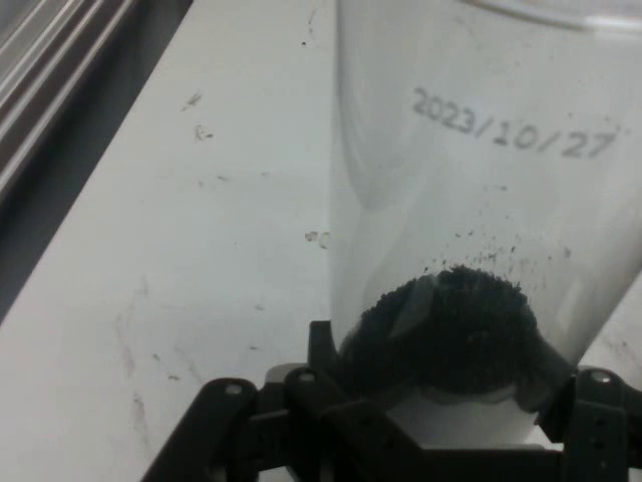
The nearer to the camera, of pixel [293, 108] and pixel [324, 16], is pixel [293, 108].
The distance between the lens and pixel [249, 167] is 37.8 cm.
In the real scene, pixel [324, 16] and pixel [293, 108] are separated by 11.5 cm, point to point.
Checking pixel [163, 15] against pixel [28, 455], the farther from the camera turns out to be pixel [163, 15].
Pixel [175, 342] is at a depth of 30.0 cm.
